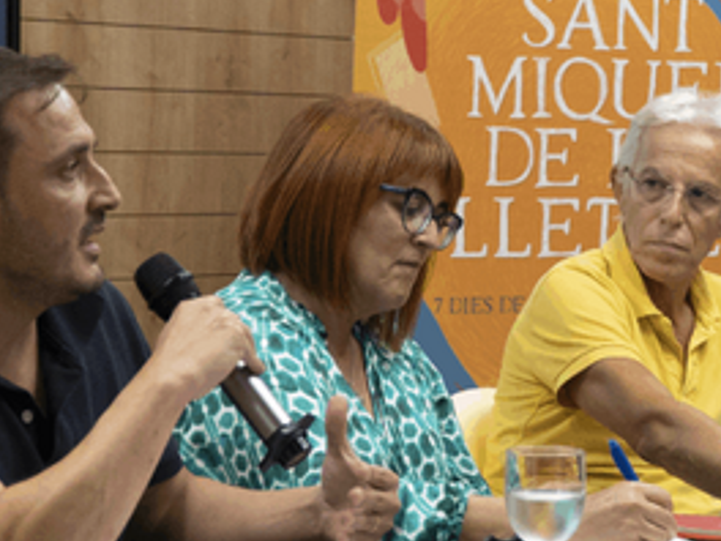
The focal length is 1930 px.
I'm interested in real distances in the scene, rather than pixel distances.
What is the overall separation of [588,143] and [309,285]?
2077mm

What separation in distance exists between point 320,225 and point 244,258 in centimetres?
15

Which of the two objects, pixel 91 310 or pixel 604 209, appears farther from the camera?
pixel 604 209

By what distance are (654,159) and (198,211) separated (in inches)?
83.8

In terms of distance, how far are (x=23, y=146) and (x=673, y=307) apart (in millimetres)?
1187

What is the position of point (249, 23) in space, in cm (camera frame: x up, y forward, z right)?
(61, 477, -27)

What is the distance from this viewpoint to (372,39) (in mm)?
4083

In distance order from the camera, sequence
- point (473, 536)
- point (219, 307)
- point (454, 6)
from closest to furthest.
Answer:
1. point (219, 307)
2. point (473, 536)
3. point (454, 6)

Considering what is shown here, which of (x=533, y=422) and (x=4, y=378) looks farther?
(x=533, y=422)

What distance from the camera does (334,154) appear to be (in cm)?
234

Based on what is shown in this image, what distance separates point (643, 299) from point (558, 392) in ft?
0.61

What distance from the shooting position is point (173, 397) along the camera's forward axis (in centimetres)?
175

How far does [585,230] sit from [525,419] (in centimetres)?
171

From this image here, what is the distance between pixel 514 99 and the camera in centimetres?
423

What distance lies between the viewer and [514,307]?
423 cm

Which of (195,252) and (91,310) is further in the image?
(195,252)

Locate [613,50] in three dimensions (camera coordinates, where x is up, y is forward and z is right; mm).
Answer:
(495, 4373, 569)

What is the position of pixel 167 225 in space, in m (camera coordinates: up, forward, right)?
(0.11, 4.63, -0.46)

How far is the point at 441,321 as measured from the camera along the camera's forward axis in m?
4.14

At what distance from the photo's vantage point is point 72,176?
73.9 inches

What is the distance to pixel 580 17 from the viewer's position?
4.33 metres

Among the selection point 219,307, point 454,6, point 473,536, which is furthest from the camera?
point 454,6

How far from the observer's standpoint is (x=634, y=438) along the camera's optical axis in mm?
2548
